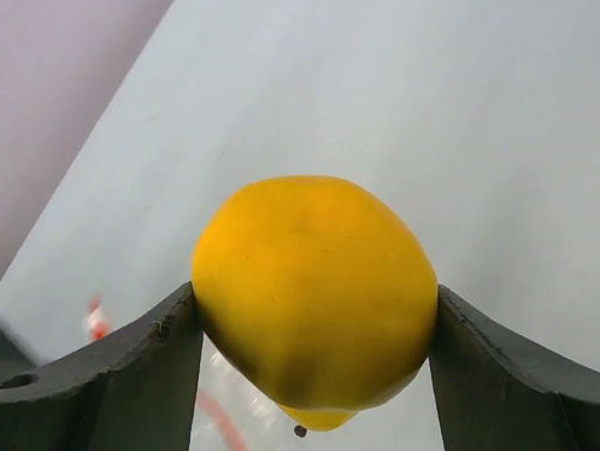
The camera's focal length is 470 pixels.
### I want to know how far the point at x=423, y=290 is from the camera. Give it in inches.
5.4 inches

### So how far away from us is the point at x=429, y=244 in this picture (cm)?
41.4 centimeters

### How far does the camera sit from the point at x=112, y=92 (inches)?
27.6 inches

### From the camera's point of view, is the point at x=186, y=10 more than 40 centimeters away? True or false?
true

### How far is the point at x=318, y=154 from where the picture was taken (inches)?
19.7 inches

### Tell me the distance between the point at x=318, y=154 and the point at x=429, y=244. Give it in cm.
15.8 centimeters

